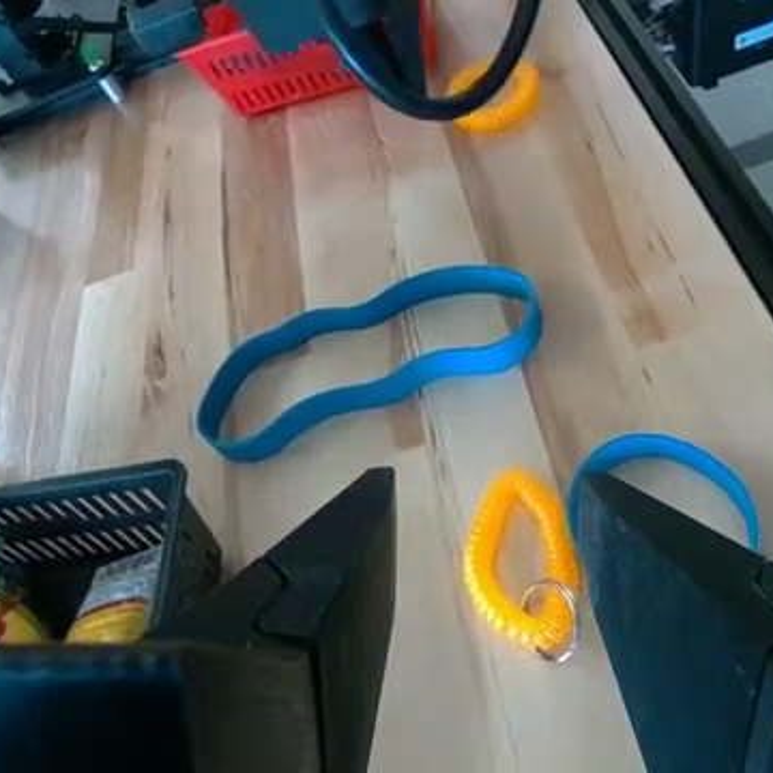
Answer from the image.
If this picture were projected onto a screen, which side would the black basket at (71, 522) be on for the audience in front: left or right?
left
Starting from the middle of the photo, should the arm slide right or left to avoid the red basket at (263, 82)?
right
